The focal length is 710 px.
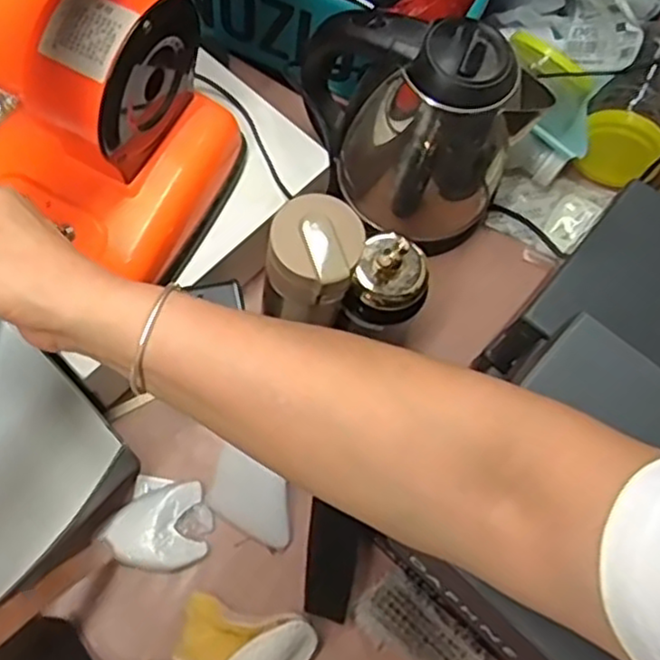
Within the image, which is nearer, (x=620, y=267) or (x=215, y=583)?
(x=620, y=267)

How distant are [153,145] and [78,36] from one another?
0.377 feet

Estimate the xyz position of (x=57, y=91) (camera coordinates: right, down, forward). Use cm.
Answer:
(-18.0, -15.8, 43.6)

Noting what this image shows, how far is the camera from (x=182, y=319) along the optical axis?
339 millimetres

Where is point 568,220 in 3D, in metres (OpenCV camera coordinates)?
(0.235, -0.114, 0.737)

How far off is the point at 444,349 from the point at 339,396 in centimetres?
40.4

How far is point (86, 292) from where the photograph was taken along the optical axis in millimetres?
333

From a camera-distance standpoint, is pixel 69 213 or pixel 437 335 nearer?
pixel 69 213

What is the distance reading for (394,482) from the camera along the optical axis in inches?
12.87

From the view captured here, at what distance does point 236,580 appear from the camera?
2.019ft

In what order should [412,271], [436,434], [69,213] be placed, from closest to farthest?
1. [436,434]
2. [69,213]
3. [412,271]

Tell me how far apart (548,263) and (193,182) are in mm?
380

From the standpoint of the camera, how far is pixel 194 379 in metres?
0.336

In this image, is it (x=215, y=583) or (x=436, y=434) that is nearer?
(x=436, y=434)

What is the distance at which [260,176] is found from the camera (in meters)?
0.627

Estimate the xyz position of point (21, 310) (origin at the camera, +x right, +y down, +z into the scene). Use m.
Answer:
(-0.149, -0.010, 0.327)

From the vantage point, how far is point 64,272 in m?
0.333

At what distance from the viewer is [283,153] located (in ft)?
2.066

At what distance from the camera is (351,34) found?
56.5 centimetres

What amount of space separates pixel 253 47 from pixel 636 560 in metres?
0.671

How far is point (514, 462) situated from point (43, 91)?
36.6 centimetres

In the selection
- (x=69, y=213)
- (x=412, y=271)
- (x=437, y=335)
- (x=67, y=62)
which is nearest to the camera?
(x=67, y=62)

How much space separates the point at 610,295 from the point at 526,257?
0.725 ft
